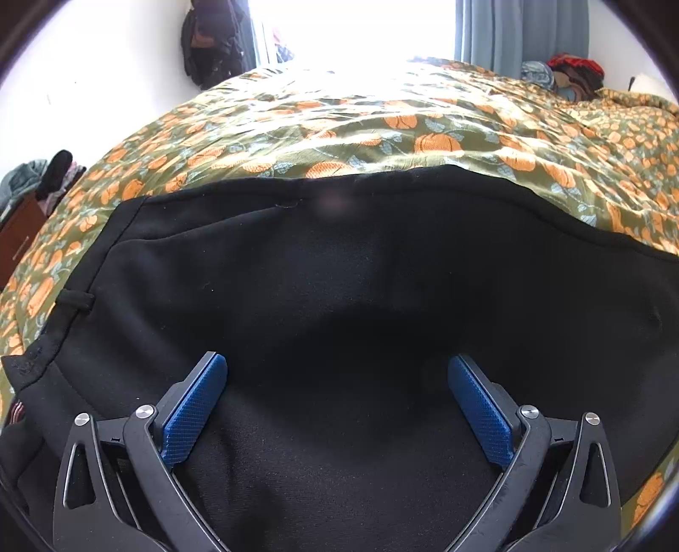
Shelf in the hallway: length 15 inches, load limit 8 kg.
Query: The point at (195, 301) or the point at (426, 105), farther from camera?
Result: the point at (426, 105)
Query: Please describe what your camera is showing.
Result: Your open gripper with blue pads is over a black garment spread on a bed with a green and orange patterned cover, with a bright window, curtains and some clothes in the background.
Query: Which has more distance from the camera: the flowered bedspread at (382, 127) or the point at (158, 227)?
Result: the flowered bedspread at (382, 127)
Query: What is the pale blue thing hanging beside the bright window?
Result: It's a curtain.
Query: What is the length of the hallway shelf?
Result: 15 inches
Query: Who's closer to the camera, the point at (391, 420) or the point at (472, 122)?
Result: the point at (391, 420)
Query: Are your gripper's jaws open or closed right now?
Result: They're open.
